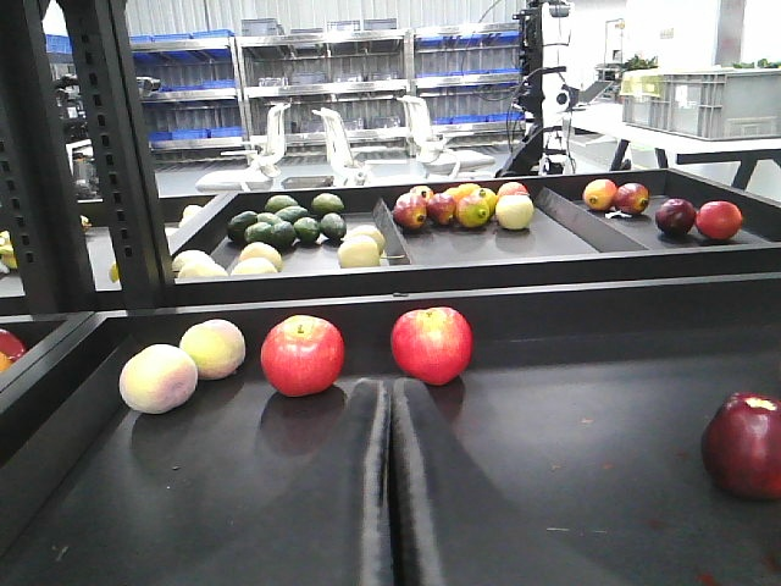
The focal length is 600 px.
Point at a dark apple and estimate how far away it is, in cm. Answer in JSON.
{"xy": [747, 446], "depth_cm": 48.5}
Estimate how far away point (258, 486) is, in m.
0.569
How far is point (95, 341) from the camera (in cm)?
77.0
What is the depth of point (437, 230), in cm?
138.9
